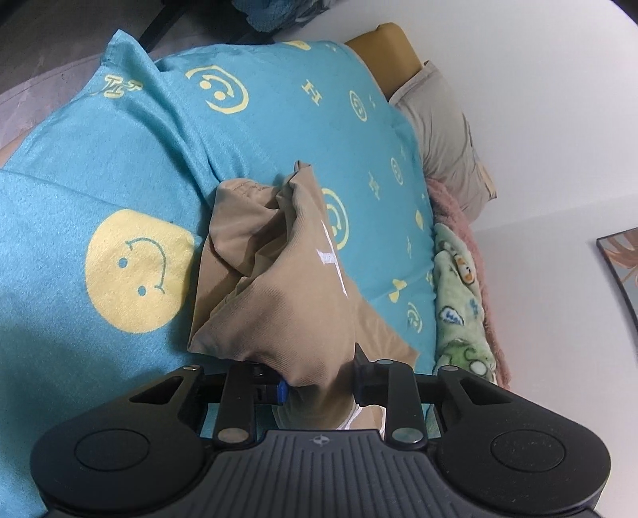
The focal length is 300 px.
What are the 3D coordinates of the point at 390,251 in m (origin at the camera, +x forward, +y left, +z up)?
(0.504, -0.117, 0.043)

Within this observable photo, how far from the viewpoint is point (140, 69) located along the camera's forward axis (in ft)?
0.495

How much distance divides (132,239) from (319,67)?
49.3 centimetres

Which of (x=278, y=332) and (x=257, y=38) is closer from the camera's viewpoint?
(x=278, y=332)

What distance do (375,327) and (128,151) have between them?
0.935 ft

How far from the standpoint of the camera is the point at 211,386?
9.1cm

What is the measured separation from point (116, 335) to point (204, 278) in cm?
6.1

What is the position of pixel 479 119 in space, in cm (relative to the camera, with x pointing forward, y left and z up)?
(101.8, -67.2, 67.9)

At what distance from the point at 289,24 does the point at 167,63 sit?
34.69 inches

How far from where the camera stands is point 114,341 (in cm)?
12.0

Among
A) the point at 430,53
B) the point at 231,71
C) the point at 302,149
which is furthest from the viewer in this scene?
the point at 430,53

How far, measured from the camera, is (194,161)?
178 millimetres

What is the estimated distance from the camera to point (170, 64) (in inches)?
7.40

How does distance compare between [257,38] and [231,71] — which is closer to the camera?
[231,71]

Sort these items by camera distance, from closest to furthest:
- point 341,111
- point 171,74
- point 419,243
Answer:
point 171,74 → point 341,111 → point 419,243

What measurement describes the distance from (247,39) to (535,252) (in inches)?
58.62

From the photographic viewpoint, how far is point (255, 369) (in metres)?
0.099

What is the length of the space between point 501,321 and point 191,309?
3.815 feet

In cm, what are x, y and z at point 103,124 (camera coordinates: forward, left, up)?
(13.0, 13.9, 9.7)

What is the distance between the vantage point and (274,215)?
0.564 ft

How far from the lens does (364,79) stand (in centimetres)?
68.5

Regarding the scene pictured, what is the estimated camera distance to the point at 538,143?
98.8cm

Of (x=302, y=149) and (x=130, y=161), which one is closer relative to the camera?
(x=130, y=161)
